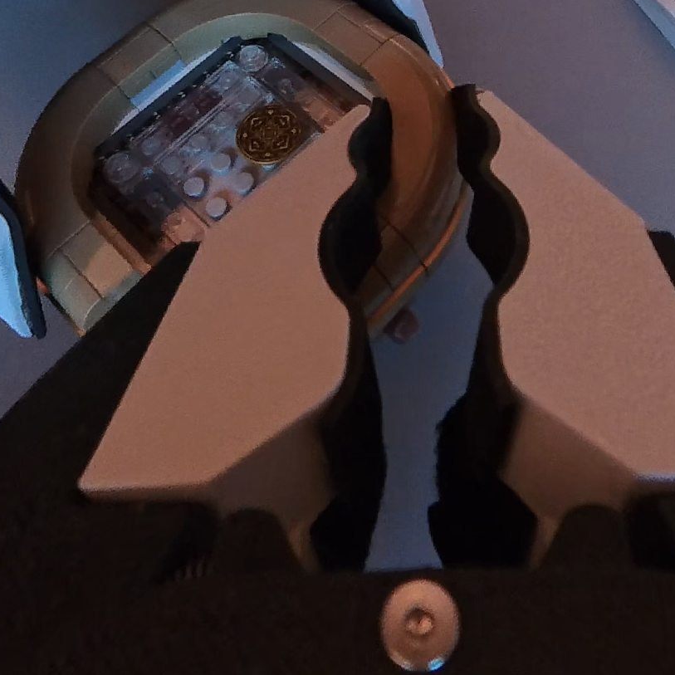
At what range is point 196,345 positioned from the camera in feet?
0.28

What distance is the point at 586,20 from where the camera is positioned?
202 mm

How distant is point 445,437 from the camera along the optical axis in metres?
0.19

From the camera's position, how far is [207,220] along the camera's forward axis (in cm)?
15.4

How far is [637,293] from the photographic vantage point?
82 mm

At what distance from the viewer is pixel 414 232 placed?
5.41 inches
